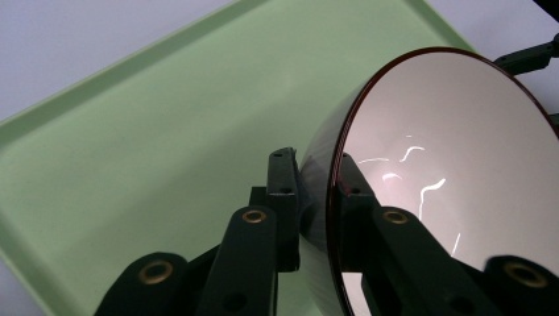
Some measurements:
Which sits in front relative to the camera, the spot at (x=1, y=165) or the spot at (x=533, y=61)?
the spot at (x=1, y=165)

The spot at (x=282, y=141) and the bowl near (x=447, y=171): which is further from the camera?
the spot at (x=282, y=141)

Please tell me the depth of the spot at (x=185, y=129) as seen from the camera. In cm, please.
19.7 cm

Please tell me the depth of the spot at (x=120, y=162) as seen from the camera. In cm, please.
18.0 cm

